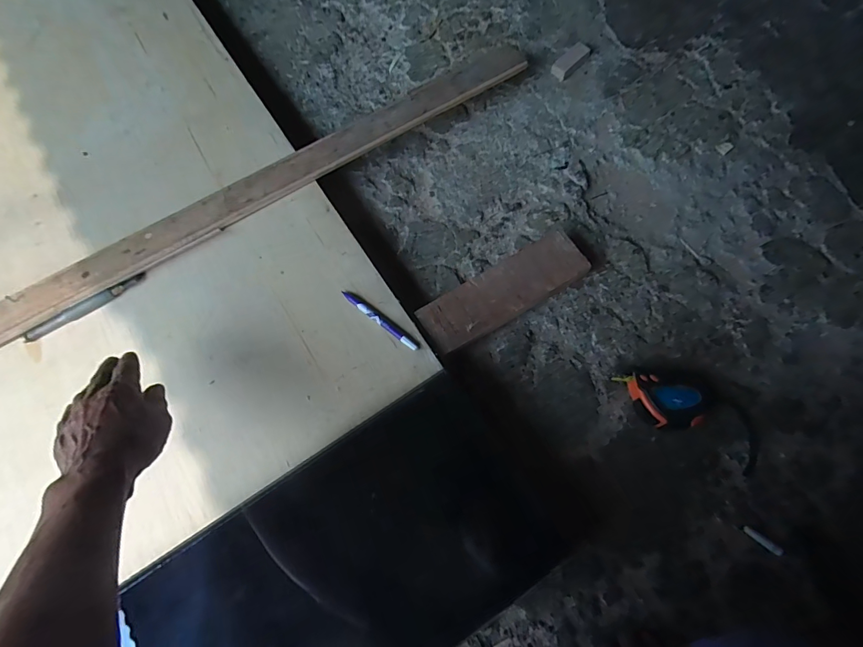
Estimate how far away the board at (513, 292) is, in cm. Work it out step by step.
Opposite edges: (429, 336), (578, 249)
Real span parallel to the image plane ≈ 24.0 cm
Apparent span = √((578 − 429)² + (336 − 249)²) = 173 px
Focal length ≈ 420 px
Distance = focal length × real span ÷ apparent span = 420 × 24.0 ÷ 173 = 58.3 cm
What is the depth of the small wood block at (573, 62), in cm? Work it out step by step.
Opposite edges: (554, 76), (586, 45)
Real span parallel to the image plane ≈ 7.7 cm
Apparent span = √((586 − 554)² + (76 − 45)²) = 45 px
Distance = focal length × real span ÷ apparent span = 420 × 7.7 ÷ 45 = 71.9 cm
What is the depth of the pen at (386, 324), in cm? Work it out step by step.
Opposite edges: (343, 291), (420, 349)
Real span parallel to the image plane ≈ 12.6 cm
Apparent span = √((420 − 343)² + (349 − 291)²) = 96 px
Distance = focal length × real span ÷ apparent span = 420 × 12.6 ÷ 96 = 55.1 cm
